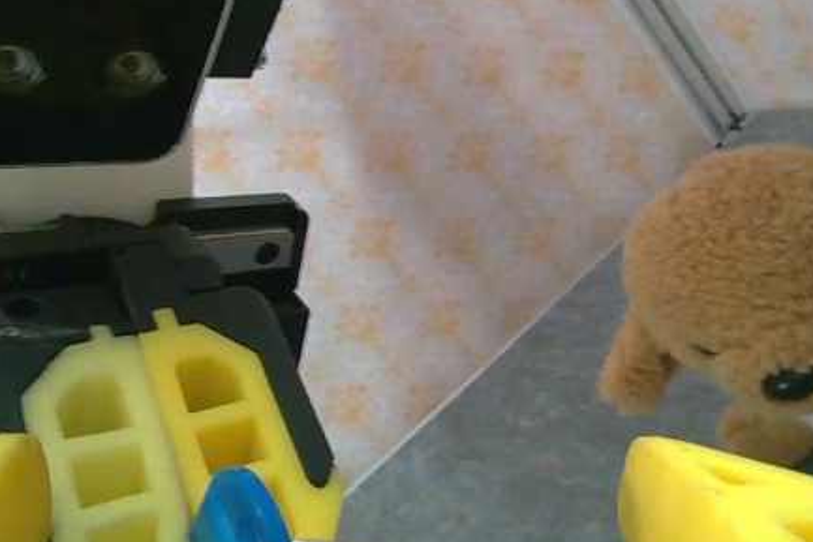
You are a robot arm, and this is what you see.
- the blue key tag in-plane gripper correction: 11 millimeters left, 1 millimeter down
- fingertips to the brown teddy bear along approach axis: 188 millimeters
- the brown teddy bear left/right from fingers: 181 millimeters right
